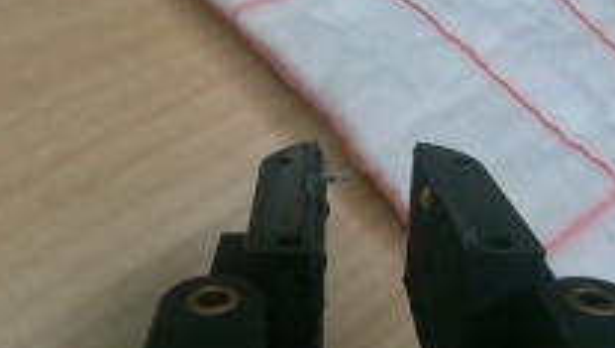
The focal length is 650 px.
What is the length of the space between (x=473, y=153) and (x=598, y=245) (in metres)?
0.037

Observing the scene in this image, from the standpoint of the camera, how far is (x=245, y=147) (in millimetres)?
155

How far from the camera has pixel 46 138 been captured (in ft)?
0.485

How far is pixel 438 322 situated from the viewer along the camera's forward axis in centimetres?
8.6

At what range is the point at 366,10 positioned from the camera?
180 mm

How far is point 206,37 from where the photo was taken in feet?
0.568

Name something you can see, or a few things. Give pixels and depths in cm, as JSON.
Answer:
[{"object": "cloth", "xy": [568, 13], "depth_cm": 19.9}]

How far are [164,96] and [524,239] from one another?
0.106 m

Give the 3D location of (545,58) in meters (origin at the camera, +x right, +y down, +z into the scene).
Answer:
(0.069, -0.034, 0.187)

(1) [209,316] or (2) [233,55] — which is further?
(2) [233,55]

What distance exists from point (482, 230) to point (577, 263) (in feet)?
0.270

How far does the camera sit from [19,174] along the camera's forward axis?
0.465 feet

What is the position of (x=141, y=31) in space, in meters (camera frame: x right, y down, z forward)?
(-0.044, -0.038, 0.171)

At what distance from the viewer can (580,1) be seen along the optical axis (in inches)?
7.95

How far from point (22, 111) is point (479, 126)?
0.113 metres

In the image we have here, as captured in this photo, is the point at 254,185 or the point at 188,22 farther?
the point at 188,22

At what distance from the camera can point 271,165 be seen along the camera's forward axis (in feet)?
0.321
